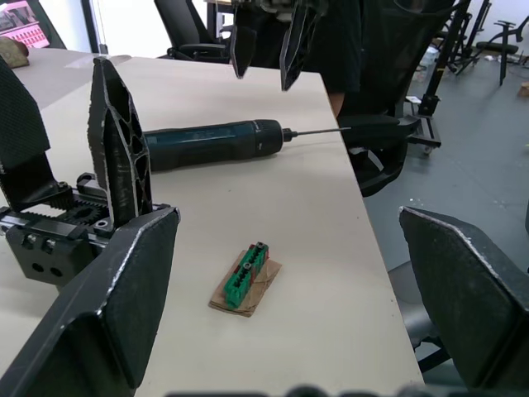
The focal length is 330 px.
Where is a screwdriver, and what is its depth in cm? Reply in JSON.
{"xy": [177, 148], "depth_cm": 31.0}
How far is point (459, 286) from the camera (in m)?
0.070
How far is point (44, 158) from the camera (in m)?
0.168
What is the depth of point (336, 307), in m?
0.204
